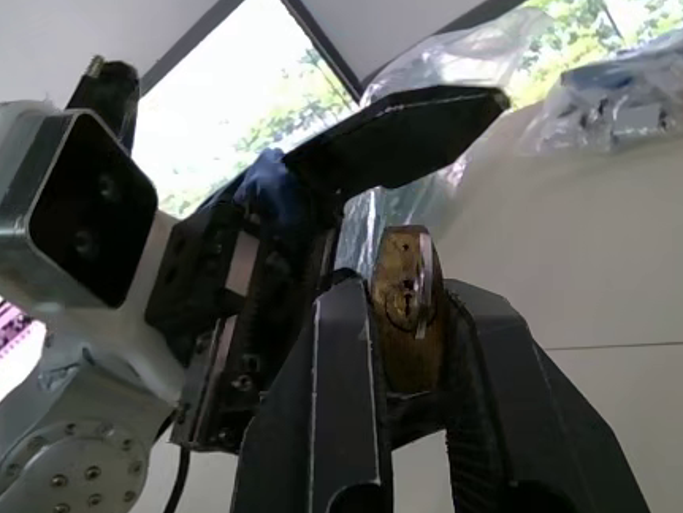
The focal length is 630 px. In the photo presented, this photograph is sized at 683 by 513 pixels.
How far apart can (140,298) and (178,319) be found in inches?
0.58

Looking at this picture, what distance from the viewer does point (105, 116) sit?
17.9 centimetres

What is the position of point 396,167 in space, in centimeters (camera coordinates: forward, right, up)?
(18.3, 1.6, 2.6)

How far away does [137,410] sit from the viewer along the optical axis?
21.9 cm

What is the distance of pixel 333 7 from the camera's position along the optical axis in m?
0.835

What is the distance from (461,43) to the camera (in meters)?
0.629

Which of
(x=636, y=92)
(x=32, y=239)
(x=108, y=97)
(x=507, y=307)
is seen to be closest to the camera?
(x=507, y=307)

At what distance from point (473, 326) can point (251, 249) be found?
108mm

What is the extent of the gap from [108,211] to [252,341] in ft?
0.170

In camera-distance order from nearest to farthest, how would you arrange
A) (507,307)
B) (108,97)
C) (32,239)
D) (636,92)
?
(507,307)
(32,239)
(108,97)
(636,92)

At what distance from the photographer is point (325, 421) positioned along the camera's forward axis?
0.211 ft

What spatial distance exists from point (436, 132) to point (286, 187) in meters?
0.049

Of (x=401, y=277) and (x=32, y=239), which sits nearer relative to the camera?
(x=401, y=277)

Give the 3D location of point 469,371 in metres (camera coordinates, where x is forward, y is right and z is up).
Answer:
(0.072, 0.015, -0.013)

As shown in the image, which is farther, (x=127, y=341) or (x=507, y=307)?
(x=127, y=341)

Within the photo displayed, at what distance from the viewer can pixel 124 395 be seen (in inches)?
8.45

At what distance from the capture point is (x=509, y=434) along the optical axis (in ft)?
0.208

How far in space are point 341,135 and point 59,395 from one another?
0.418 ft

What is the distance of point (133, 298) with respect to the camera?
17.3 cm

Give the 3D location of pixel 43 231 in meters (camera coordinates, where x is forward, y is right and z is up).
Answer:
(0.146, -0.070, 0.006)

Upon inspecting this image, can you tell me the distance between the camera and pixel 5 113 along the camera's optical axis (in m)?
0.160

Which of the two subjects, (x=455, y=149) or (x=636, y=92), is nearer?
(x=455, y=149)
